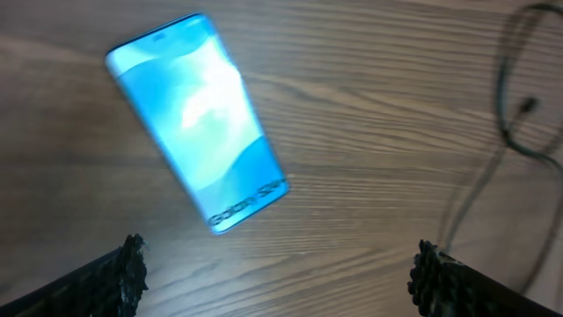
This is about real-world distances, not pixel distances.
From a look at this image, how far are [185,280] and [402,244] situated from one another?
23.9 centimetres

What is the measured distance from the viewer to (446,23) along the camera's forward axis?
293 millimetres

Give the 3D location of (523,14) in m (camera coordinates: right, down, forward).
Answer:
(0.284, -0.170, 0.333)

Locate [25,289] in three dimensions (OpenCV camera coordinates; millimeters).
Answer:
(-180, 91, 199)

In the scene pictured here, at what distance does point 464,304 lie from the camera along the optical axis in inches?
2.80

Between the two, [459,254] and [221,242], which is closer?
[221,242]

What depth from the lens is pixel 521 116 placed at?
36.7cm

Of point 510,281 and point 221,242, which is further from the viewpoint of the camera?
point 510,281

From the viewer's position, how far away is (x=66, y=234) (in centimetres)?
20.2

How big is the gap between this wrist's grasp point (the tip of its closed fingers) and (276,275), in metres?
0.20

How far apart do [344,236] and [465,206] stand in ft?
0.60

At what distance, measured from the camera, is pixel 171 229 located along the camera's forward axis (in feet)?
0.75

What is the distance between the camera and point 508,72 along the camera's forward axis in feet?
1.12

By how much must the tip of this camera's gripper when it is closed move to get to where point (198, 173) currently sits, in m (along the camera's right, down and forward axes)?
(-0.063, -0.022, 0.124)

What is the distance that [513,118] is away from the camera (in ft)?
1.19

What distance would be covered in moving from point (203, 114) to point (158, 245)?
11.0cm

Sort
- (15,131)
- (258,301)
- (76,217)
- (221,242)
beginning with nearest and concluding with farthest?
(15,131) → (76,217) → (221,242) → (258,301)

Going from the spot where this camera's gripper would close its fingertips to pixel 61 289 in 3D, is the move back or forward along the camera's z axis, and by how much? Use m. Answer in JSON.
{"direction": "back", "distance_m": 0.032}

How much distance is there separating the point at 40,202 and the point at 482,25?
0.44m

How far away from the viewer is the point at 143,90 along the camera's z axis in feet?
0.64

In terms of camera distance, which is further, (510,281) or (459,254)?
(510,281)

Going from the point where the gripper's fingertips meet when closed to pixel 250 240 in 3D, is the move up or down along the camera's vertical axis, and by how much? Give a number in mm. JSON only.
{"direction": "down", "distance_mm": 40}

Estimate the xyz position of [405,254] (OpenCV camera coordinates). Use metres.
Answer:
(0.146, 0.113, 0.336)

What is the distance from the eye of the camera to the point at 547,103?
0.38 meters

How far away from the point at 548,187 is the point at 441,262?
1.619 ft

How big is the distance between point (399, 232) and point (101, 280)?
0.31 metres

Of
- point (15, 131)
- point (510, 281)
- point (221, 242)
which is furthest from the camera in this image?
point (510, 281)
